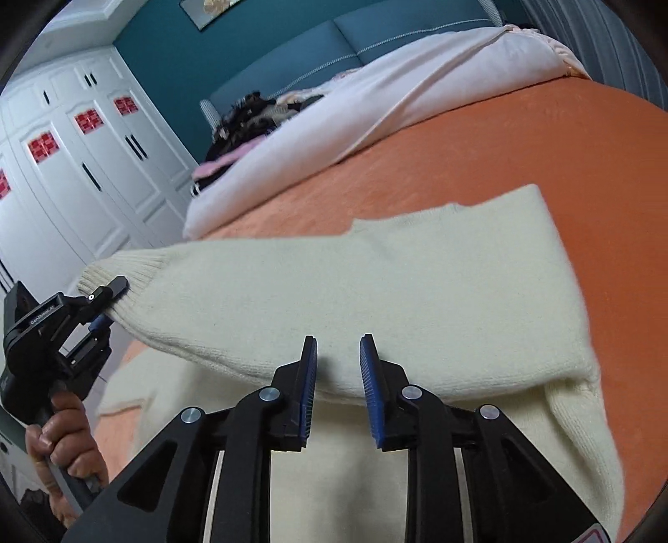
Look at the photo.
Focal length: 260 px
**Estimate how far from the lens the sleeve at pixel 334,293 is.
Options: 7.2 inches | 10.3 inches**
7.2 inches

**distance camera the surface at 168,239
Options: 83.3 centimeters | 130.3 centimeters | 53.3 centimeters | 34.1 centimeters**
130.3 centimeters

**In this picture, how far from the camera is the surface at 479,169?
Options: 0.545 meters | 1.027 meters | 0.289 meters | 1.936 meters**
0.289 meters

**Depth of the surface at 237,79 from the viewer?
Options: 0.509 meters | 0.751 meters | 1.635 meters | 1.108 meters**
1.108 meters

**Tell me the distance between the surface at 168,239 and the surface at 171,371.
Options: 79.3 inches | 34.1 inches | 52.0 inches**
52.0 inches

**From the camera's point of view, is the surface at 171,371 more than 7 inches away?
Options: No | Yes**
Yes

